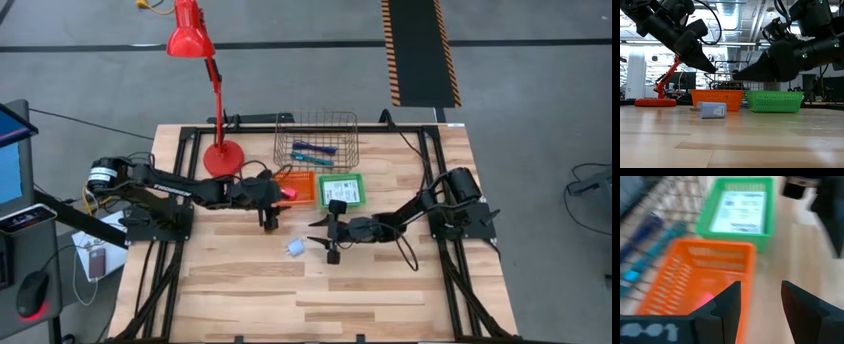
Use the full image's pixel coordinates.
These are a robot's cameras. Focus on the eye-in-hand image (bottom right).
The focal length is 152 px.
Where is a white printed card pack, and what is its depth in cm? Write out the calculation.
Position in the image: (738, 210)
Edge pixels: (716, 211), (764, 212)
Size in pixels = √((764 - 716)² + (212 - 211)²) = 48 px
Actual size ≈ 8.5 cm
Depth = focal length · actual size / size in pixels = 152 · 8.5 / 48 = 26.9 cm
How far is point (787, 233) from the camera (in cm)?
28.0
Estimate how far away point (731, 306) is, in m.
0.070
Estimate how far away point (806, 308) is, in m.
0.069
